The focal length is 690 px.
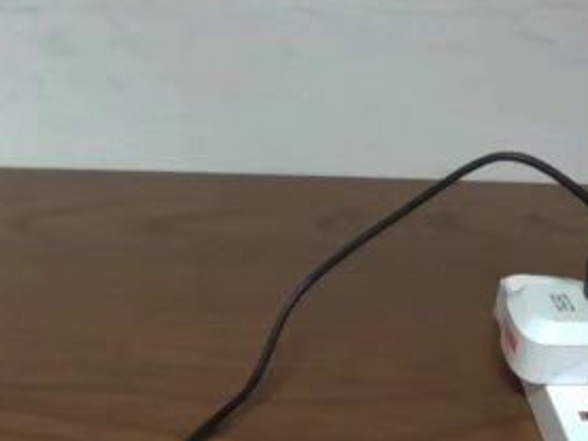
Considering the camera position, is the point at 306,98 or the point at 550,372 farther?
the point at 306,98

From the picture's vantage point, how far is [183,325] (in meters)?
0.417

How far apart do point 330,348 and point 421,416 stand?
0.240ft

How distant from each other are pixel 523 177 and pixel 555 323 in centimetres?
31.6

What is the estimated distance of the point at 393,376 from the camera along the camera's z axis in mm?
374

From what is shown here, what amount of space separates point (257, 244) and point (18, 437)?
22.7cm

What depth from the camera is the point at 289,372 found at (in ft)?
1.241

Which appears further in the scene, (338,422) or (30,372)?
(30,372)

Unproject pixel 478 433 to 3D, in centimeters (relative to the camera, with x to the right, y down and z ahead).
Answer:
(9.2, 10.6, 33.2)

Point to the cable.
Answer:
(266,359)

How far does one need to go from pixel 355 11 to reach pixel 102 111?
233mm

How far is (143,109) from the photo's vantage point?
612 mm

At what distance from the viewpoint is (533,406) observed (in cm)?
34.7

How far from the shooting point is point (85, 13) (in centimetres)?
57.9

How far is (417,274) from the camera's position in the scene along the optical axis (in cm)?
47.1

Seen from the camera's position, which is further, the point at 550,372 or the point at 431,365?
the point at 431,365

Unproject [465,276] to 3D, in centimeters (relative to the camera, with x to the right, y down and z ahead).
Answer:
(11.8, 3.9, 46.8)

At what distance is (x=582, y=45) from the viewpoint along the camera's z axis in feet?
1.886
